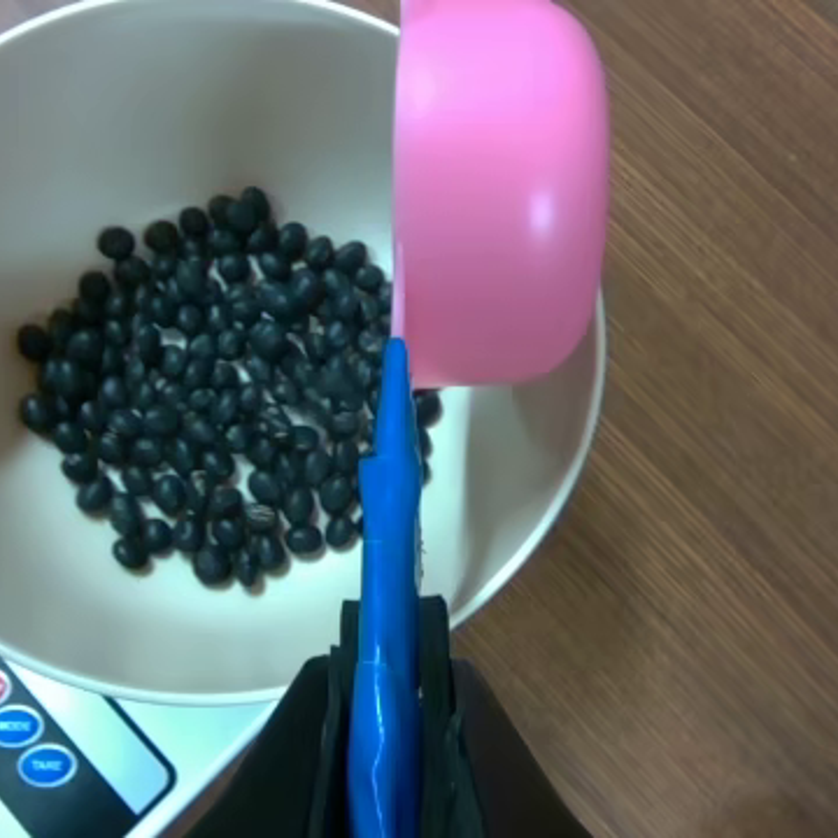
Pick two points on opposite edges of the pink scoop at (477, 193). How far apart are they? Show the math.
Real size ≈ 3.4 cm
Edges: (394, 193), (606, 193)
Apparent size = 606 - 394 = 212 px
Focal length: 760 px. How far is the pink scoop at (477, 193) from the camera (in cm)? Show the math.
Depth = focal length · real size / apparent size = 760 · 3.4 / 212 = 12.2 cm
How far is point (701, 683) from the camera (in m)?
0.254
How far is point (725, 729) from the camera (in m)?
0.250
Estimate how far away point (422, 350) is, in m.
0.135
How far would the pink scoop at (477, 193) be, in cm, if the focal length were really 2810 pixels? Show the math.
Depth = focal length · real size / apparent size = 2810 · 3.4 / 212 = 45.1 cm
